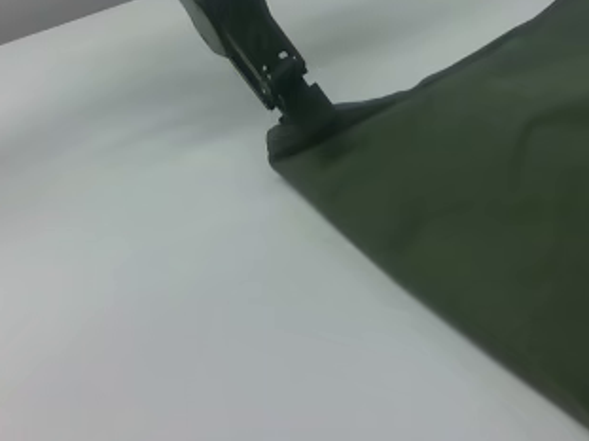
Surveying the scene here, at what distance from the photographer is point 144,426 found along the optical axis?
387 millimetres

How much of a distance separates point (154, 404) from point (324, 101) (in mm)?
187

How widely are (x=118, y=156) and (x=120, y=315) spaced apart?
146 mm

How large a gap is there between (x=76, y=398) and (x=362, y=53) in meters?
0.28

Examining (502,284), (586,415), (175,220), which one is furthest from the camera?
(175,220)

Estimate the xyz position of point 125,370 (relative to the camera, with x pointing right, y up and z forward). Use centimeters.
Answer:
(-6.1, -5.4, 41.7)

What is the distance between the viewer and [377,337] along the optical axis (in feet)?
1.29

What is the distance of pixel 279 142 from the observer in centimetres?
52.3

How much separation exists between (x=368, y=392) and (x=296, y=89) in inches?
7.24

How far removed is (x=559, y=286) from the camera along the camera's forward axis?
1.265 feet

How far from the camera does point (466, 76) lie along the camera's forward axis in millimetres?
533

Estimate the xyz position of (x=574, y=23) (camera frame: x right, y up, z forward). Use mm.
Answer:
(136, 96, 555)

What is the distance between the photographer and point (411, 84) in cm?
56.4

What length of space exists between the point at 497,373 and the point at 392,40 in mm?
293

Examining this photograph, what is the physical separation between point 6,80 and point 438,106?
314mm

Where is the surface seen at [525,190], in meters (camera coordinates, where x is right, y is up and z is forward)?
(0.088, 0.012, 0.439)

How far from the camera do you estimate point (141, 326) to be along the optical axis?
440mm

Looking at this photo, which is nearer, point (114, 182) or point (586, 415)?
point (586, 415)

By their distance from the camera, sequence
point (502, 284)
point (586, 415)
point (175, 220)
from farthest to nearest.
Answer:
point (175, 220) > point (502, 284) > point (586, 415)

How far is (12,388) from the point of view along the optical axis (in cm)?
42.6

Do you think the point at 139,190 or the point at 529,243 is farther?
the point at 139,190

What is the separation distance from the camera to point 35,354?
441 mm

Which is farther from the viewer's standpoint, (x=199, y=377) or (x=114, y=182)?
(x=114, y=182)
